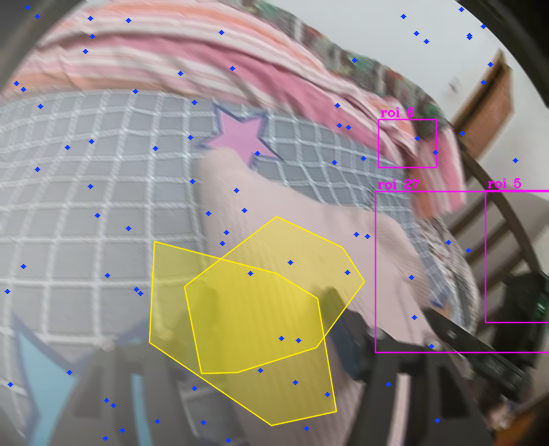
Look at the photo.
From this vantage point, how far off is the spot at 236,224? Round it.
Approx. 14 centimetres.

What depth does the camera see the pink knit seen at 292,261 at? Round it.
Approx. 13 centimetres.

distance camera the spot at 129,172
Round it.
Approx. 18 centimetres.

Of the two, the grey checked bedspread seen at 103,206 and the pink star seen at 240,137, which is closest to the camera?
The grey checked bedspread.

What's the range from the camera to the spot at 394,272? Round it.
Approx. 17 centimetres.

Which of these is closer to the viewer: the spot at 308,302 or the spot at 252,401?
The spot at 252,401.

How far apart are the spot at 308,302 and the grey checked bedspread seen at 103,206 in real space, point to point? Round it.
Approx. 18 centimetres.

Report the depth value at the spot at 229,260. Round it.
Approx. 12 centimetres.

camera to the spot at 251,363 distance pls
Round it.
Approx. 9 centimetres.

